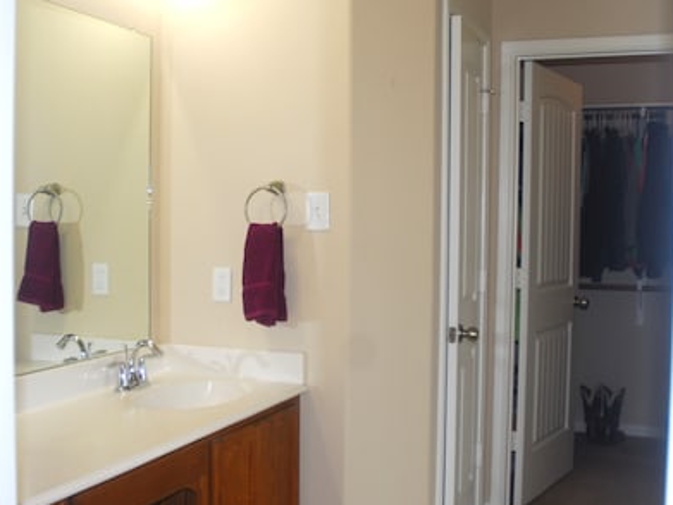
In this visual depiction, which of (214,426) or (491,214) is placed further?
(491,214)

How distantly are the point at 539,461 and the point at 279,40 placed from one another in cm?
236

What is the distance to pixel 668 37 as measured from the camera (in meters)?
3.31

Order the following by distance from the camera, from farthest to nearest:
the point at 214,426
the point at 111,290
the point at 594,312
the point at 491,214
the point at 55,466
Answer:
the point at 594,312
the point at 491,214
the point at 111,290
the point at 214,426
the point at 55,466

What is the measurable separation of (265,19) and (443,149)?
74 cm

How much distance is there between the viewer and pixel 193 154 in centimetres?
274

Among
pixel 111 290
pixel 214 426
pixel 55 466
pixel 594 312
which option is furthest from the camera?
pixel 594 312

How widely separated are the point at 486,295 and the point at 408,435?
36.8 inches

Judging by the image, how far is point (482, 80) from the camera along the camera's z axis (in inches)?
128

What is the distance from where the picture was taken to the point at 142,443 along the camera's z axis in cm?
187

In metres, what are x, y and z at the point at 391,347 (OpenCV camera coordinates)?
(0.19, 0.32, 2.63)

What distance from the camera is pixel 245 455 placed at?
2269mm

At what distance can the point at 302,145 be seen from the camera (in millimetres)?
2607

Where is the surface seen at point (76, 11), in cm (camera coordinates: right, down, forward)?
(-78, -72, 237)

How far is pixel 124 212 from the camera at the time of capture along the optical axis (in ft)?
8.58

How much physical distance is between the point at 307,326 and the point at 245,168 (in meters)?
0.58

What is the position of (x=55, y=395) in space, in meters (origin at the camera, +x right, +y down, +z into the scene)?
(-0.80, 0.41, 2.27)

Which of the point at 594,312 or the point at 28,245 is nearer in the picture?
the point at 28,245

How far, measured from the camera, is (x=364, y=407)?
2.60 metres

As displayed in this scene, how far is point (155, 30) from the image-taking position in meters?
2.74

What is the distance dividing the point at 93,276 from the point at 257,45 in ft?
3.06

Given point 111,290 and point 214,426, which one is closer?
point 214,426

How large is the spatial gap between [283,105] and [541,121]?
1.49 metres
